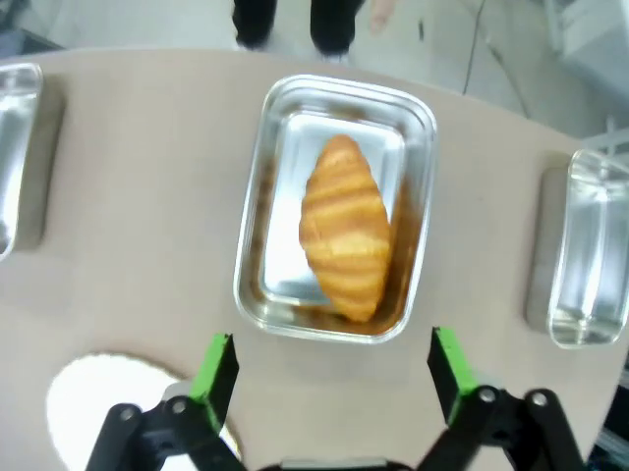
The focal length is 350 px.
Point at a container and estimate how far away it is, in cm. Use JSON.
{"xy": [307, 108], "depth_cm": 27.8}
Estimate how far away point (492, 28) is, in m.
1.190
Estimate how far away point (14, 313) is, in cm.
28.0
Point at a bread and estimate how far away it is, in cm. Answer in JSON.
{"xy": [344, 225], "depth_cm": 24.7}
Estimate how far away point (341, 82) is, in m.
0.237
